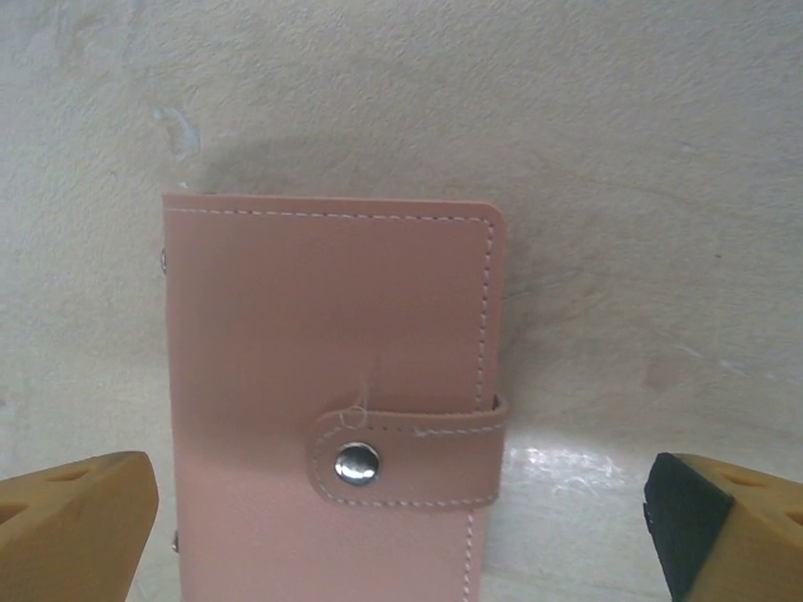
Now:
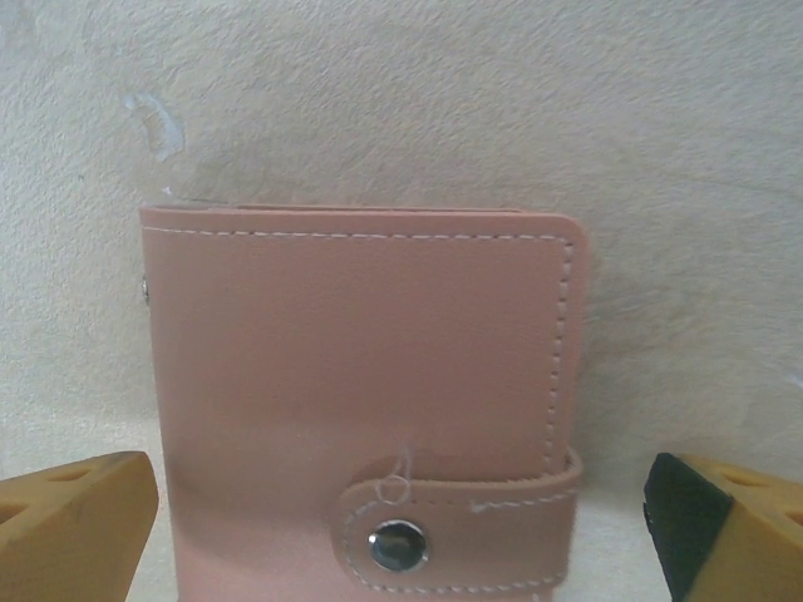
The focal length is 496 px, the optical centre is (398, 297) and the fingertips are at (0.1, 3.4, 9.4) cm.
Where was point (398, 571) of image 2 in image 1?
[357, 486]
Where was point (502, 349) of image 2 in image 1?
[440, 307]
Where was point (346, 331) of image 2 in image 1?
[320, 290]
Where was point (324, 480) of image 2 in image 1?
[299, 411]
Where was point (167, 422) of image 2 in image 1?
[176, 369]
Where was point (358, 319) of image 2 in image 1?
[329, 281]
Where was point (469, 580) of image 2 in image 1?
[415, 495]
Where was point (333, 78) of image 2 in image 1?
[320, 98]
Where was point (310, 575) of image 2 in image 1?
[286, 488]
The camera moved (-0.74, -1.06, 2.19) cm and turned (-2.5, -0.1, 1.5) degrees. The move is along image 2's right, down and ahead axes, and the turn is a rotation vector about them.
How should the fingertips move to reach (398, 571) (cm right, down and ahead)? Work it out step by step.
Same point in image 1: (357, 486)
Lens distortion: small
With the camera's turn undone = (357, 486) rotated by (2.5, 0.1, -1.5) degrees = (363, 463)
Shift in y = 463 - 571 = -108 px
Pixels from centre = 463 - 297 = 166 px
Depth = (focal length * move down - pixels from centre * move ahead) / shift = (496 * (-1.06) - 166 * 2.19) / (-108) = (-525.76 - 363.54) / (-108) = -889.3 / (-108) = 8.2 cm
Right of the camera = (x - centre x) * depth / focal length = (398 - 398) * 8.2 / 496 = 0.0 cm
Down from the camera = (y - centre y) * depth / focal length = (571 - 297) * 8.2 / 496 = 4.5 cm
From the fingertips = (right, down, depth) - fingertips = (0.0, 4.5, 8.2) - (0.1, 3.4, 9.4) = (-0.1, 1.1, -1.2) cm
Between the fingers? yes
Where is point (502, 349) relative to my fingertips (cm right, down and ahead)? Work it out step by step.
Same point in image 1: (440, 307)
Lens distortion: small
With the camera's turn undone = (440, 307) rotated by (2.5, 0.1, -1.5) degrees = (441, 284)
Shift in y = 284 - 349 = -65 px
Pixels from centre = 284 - 297 = -13 px
Depth = (focal length * move down - pixels from centre * move ahead) / shift = (496 * (-1.06) - (-13) * 2.19) / (-65) = (-525.76 - (-28.47)) / (-65) = -497.29 / (-65) = 7.7 cm
Right of the camera = (x - centre x) * depth / focal length = (502 - 398) * 7.7 / 496 = 1.6 cm
Down from the camera = (y - centre y) * depth / focal length = (349 - 297) * 7.7 / 496 = 0.8 cm
From the fingertips = (right, down, depth) - fingertips = (1.6, 0.8, 7.7) - (0.1, 3.4, 9.4) = (1.5, -2.6, -1.7) cm
Between the fingers? no
